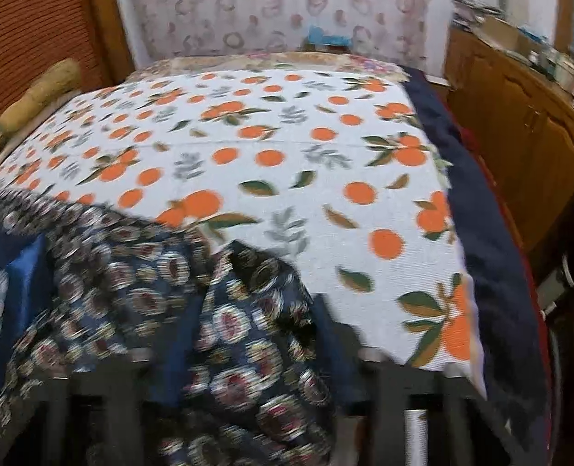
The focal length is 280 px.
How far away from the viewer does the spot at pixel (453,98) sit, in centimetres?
150.5 centimetres.
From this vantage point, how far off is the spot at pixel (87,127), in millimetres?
Somewhere near 266 millimetres.
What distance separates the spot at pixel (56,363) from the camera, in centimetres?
I'd estimate 9.3 centimetres.
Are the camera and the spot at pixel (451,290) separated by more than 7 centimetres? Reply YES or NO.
YES
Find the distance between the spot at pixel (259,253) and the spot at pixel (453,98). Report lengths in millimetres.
I'd say 1991 millimetres.
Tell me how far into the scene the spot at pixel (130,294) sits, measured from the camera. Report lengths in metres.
Somewhere near 0.113 metres.
